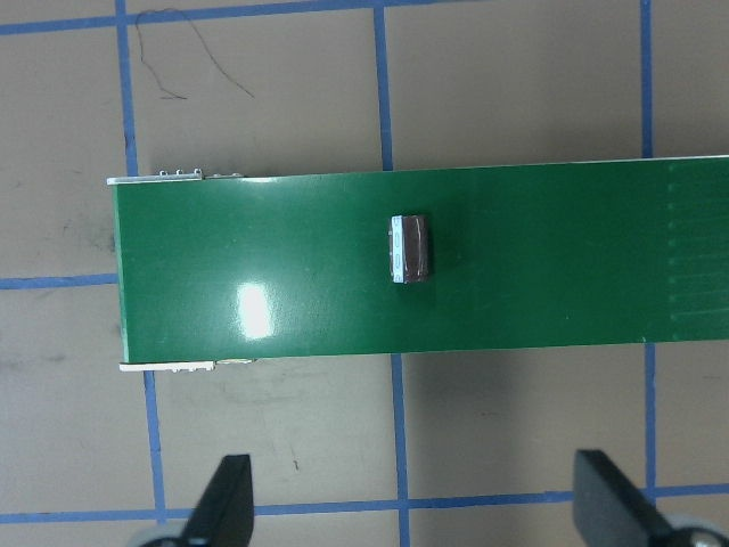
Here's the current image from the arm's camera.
Q1. From this vantage point, how far off is pixel column 534, row 321?
Options: 436 mm | 205 mm
A1. 436 mm

Q2. Let me know whether pixel column 711, row 55 is farther from the camera than 700 mm.
Options: No | Yes
A2. No

Q3. Are the camera and pixel column 278, row 21 separated by more than 300 mm?
Options: No | Yes
A3. Yes

Q4. how far pixel column 601, row 517 from pixel column 278, row 21
Options: 238 mm | 116 mm | 489 mm | 56 mm
A4. 489 mm

Q5. What's the distance from my viewpoint to pixel column 265, row 149?
Options: 1764 mm | 938 mm | 499 mm
A5. 499 mm

Q6. Estimate the distance between the camera and pixel column 289, row 310.
Options: 743 mm | 440 mm
A6. 440 mm

